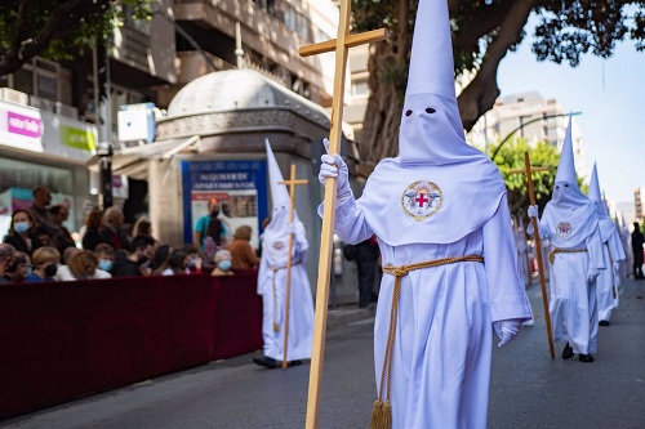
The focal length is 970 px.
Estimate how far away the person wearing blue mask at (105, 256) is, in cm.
1081.2
